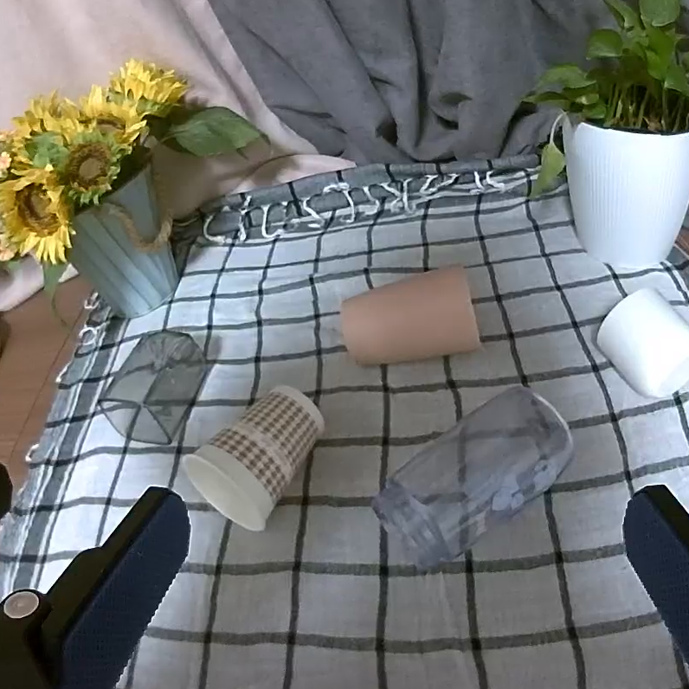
Hauling the white potted plant at (632, 194) over to the pink cup at (411, 315), which side of the white potted plant at (632, 194) is the trailing side, right or left?
Right
Turning the picture a quarter turn counterclockwise, is the small white cup at (649, 341) then above or below the pink cup at (411, 315)?
Above
Which side border of the image, left or right, has more space between it and the white potted plant at (632, 194)?
Left
If you crop this photo from the top edge downward, is the white potted plant at (632, 194) the last of the two to be cut away, compared with the small white cup at (649, 341)?
No
